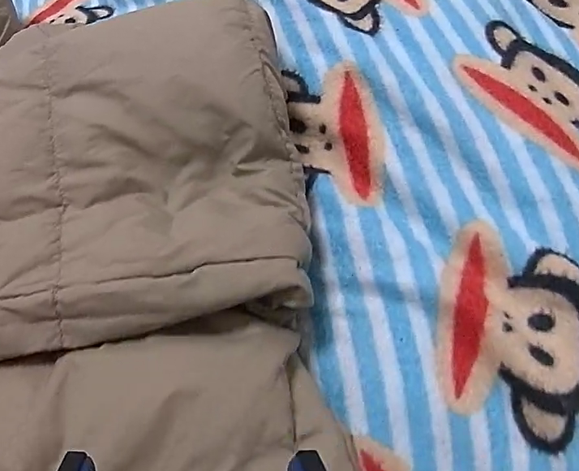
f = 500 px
Which of the point at 396,256 or the point at 448,2 is the shorter distance from the camera? The point at 396,256.
Say the depth of the point at 205,243. [centimeters] Approx. 17.7 cm.
So how far is the point at 491,125 from the point at 448,2, in centimeters? Approx. 8.5 cm.
How far are the point at 396,256 and the point at 547,44 from each other, in centimeters? Approx. 15.3 cm.
